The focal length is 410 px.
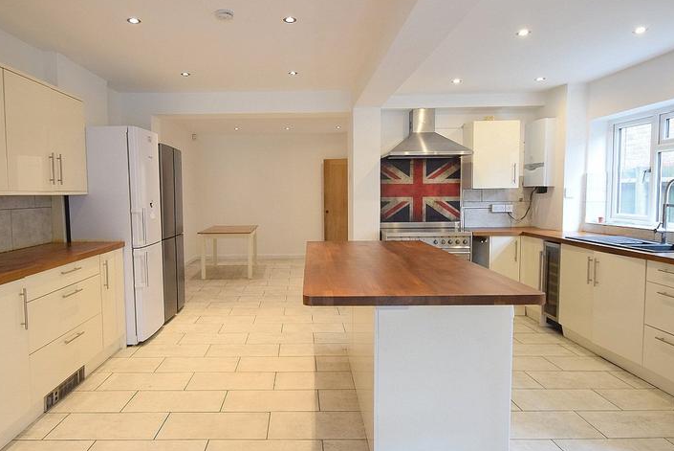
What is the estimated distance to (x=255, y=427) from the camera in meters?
2.26

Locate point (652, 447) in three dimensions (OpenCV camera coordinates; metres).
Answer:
(1.57, 1.12, 2.26)

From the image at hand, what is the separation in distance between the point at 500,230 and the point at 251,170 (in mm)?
4780

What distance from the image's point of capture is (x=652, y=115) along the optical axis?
4.09m

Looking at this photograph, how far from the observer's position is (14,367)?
6.49 ft

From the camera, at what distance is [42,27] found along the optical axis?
9.00 feet

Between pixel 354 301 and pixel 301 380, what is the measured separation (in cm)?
151

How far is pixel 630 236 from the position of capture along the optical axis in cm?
415

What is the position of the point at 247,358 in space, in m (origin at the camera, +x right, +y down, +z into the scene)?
(-0.72, 1.05, 3.20)

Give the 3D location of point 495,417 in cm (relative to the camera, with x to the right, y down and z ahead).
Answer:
(71, 87, 196)

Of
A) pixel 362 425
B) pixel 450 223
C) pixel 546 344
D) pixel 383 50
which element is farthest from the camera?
pixel 450 223

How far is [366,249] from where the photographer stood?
3.06 meters

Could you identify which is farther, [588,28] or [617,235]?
[617,235]

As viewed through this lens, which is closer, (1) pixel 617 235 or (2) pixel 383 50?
(2) pixel 383 50

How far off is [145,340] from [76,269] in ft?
3.79

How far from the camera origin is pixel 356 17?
9.29ft

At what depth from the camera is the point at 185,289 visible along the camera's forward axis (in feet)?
17.9

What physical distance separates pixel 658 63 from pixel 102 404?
4981 mm

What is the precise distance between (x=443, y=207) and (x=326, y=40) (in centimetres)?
268

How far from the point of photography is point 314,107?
16.0ft

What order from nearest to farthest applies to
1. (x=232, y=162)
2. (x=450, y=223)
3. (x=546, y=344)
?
(x=546, y=344) → (x=450, y=223) → (x=232, y=162)

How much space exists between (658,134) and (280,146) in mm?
5612

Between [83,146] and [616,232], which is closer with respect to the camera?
[83,146]
